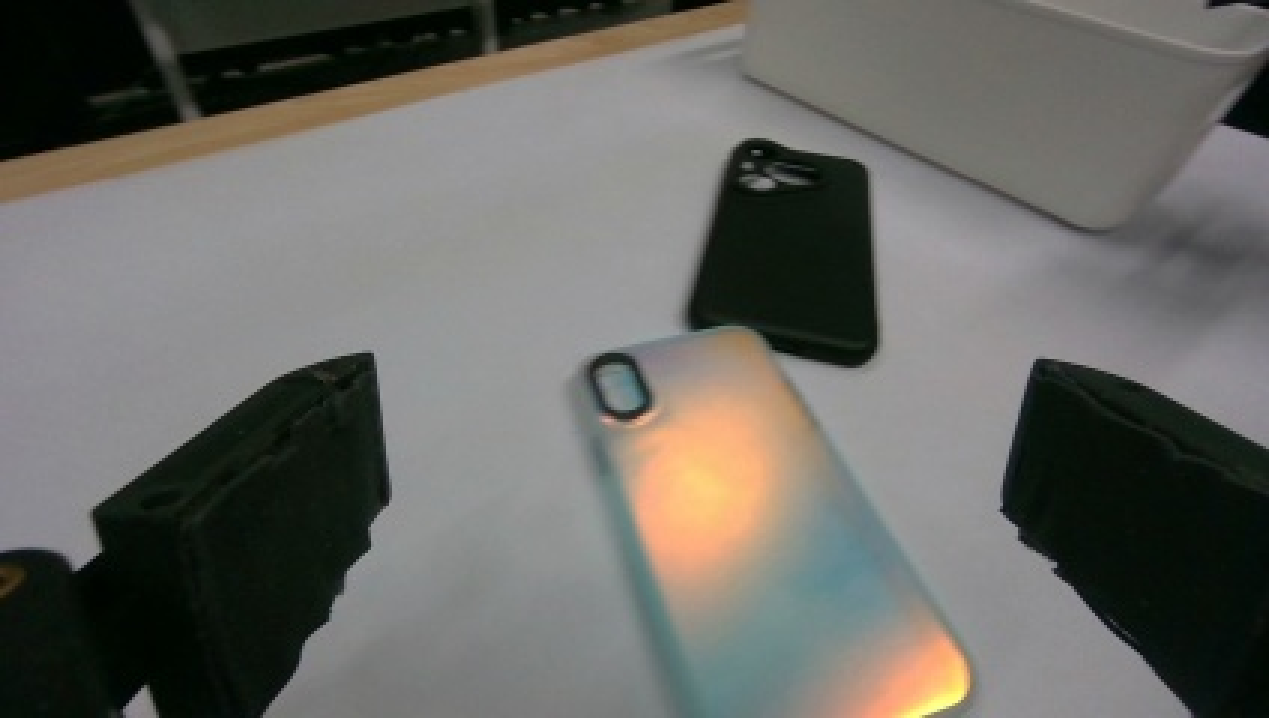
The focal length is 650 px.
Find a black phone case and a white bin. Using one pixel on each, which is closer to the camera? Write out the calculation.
Black phone case: at (785, 255), depth ≈ 29.2 cm
White bin: at (1016, 103), depth ≈ 33.0 cm
Depths: 29.2 < 33.0
Closer to the camera: black phone case
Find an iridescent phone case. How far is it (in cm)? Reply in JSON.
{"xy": [764, 525], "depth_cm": 20.4}
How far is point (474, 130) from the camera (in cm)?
38.6
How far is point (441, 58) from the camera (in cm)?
201.5
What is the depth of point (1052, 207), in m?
0.342
